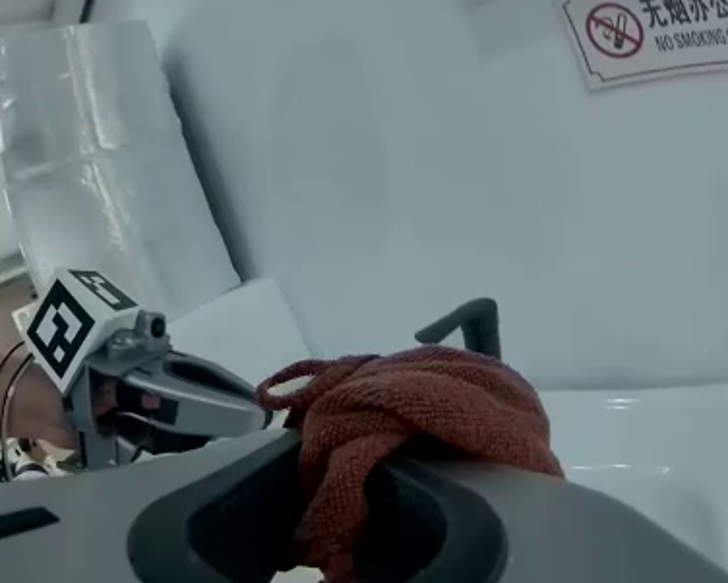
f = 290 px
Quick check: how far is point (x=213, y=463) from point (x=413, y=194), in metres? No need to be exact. approx. 0.40 metres
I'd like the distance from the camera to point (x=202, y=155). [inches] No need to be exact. approx. 23 inches
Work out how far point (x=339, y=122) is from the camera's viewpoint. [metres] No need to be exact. approx. 0.41 metres
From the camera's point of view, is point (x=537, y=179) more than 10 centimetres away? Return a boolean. true
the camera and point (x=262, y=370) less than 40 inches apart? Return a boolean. true
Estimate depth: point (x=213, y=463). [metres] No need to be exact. approx. 0.07 metres
